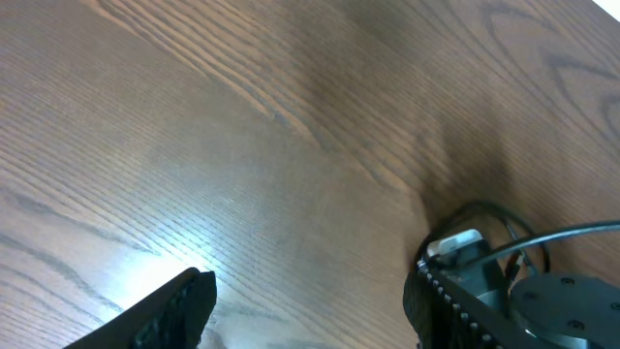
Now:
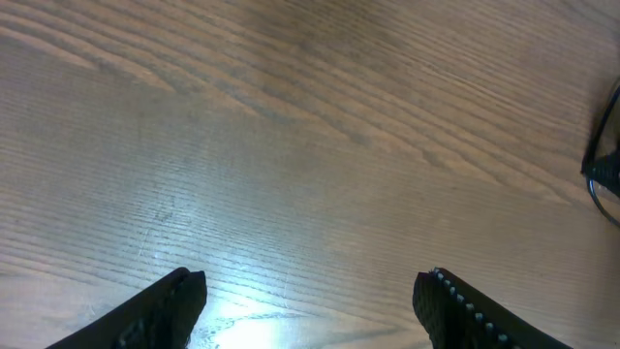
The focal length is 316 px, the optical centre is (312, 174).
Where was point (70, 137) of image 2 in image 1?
[235, 160]
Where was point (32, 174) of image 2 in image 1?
[199, 180]
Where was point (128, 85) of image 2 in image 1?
[288, 134]
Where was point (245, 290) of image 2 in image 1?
[322, 320]
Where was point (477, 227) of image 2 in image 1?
hidden
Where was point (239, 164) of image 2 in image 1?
[349, 213]
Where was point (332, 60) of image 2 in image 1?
[437, 153]
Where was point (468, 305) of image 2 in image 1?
on the gripper
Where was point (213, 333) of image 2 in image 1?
out of view
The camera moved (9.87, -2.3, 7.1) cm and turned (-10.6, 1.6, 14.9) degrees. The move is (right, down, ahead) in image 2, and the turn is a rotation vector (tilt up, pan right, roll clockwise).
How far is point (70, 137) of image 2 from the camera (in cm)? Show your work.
Same point in image 1: (235, 160)
Lens distortion: small
Corrected for the turn = (235, 160) rotated by (10.6, -1.6, -14.9) degrees = (215, 123)
Shift in x = 215 - 70 = 145 px
Pixels from centre = 215 - 312 = -97 px
Depth = (focal length * move right - pixels from centre * move ahead) / shift = (316 * 9.87 - (-97) * 7.1) / 145 = (3118.92 - (-688.7)) / 145 = 3807.62 / 145 = 26.3 cm
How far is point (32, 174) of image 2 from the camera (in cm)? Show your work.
Same point in image 1: (199, 180)
Lens distortion: small
Corrected for the turn = (199, 180) rotated by (10.6, -1.6, -14.9) degrees = (186, 152)
Shift in x = 186 - 32 = 154 px
Pixels from centre = 186 - 312 = -126 px
Depth = (focal length * move right - pixels from centre * move ahead) / shift = (316 * 9.87 - (-126) * 7.1) / 154 = (3118.92 - (-894.6)) / 154 = 4013.52 / 154 = 26.1 cm
